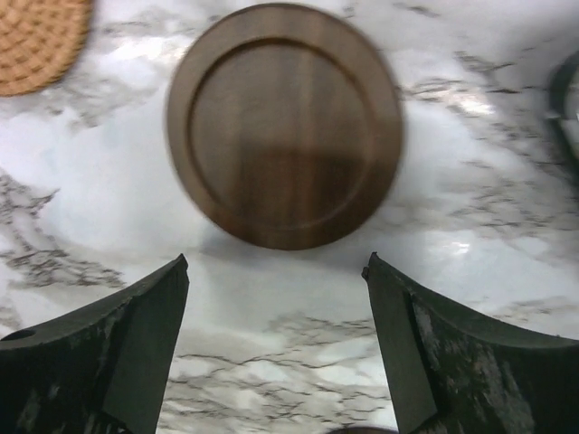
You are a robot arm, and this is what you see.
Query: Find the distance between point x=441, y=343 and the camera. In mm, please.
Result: 78 millimeters
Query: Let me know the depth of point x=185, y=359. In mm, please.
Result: 192 millimeters
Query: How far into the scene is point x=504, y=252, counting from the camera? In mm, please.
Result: 140 millimeters
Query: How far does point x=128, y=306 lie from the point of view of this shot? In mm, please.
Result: 96 millimeters
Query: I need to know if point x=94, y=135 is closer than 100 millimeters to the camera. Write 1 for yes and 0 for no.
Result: 0
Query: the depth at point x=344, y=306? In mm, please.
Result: 162 millimeters
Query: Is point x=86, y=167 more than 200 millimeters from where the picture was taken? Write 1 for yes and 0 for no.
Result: 0
